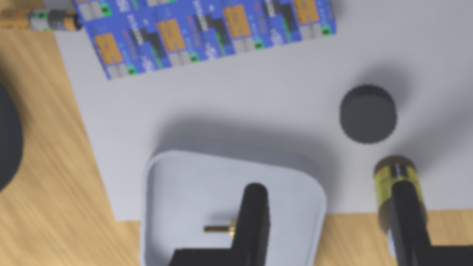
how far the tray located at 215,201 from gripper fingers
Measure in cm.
38.5
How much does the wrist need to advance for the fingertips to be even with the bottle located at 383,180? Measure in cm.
25.1
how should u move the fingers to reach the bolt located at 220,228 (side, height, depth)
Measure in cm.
left: 10.3 / down: 25.9 / forward: 27.6
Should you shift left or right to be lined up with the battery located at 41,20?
left
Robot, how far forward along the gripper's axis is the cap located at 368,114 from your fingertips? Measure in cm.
26.1
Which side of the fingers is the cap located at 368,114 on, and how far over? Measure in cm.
right: 4.0
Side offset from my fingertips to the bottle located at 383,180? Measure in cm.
right: 5.6
